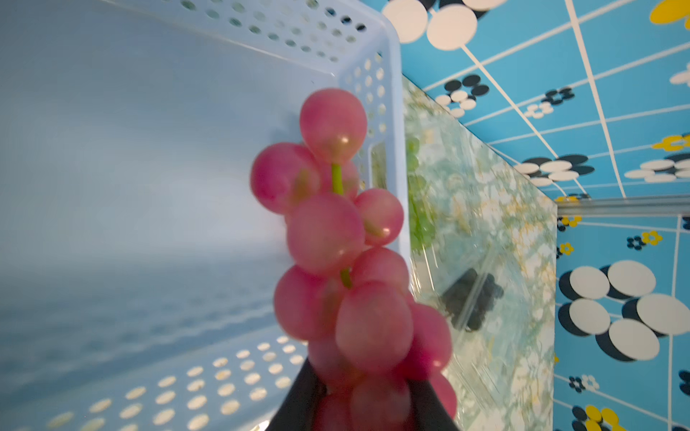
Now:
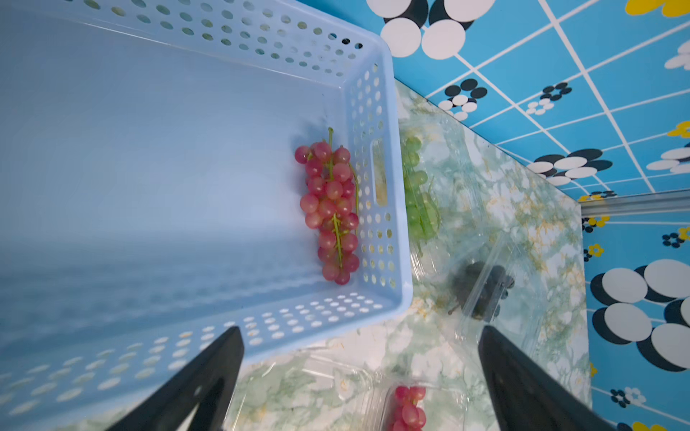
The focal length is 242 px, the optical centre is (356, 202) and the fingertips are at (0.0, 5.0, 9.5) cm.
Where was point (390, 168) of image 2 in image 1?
[393, 175]
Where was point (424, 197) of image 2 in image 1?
[420, 204]
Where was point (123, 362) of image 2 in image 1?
out of view
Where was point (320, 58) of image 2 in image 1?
[312, 38]
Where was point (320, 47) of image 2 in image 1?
[313, 25]
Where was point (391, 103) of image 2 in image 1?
[397, 103]
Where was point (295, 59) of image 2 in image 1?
[281, 37]
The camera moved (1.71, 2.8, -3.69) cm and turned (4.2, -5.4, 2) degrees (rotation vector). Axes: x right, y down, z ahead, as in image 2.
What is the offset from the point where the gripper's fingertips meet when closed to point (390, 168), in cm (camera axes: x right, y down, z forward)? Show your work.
Same point in image 1: (393, 175)
Lens distortion: small
With the camera's turn undone = (393, 175) rotated by (-4.2, 5.4, -2) degrees = (416, 191)
Parallax in x = 416 - 390 = 26 px
Pixels from centre = 416 - 356 = 60 px
Depth = (focal length × move right - pixels from centre × move ahead) / parallax = (242 × 1.71 - 60 × (-3.69)) / 26 = (413.82 - (-221.4)) / 26 = 635.22 / 26 = 24.4 cm
Right of the camera = (x - centre x) × depth / focal length = (390 - 356) × 24.4 / 242 = 3.4 cm
Down from the camera = (y - centre y) × depth / focal length = (168 - 202) × 24.4 / 242 = -3.4 cm
From the fingertips = (right, down, depth) - fingertips = (3.4, -3.4, 24.4) - (0.0, 5.0, 9.5) = (3.4, -8.4, 14.9) cm
Would the fingertips close on that exact spot? no
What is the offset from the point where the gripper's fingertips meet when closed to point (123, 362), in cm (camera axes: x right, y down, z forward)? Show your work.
Same point in image 1: out of view, so can't triangulate
Depth by eye ≈ 15.6 cm
Right of the camera ≈ -15.1 cm
Down from the camera ≈ 9.7 cm
From the fingertips = (right, down, depth) - fingertips = (-15.1, 9.7, 15.6) - (0.0, 5.0, 9.5) = (-15.1, 4.7, 6.1) cm
Would the fingertips close on that exact spot? no
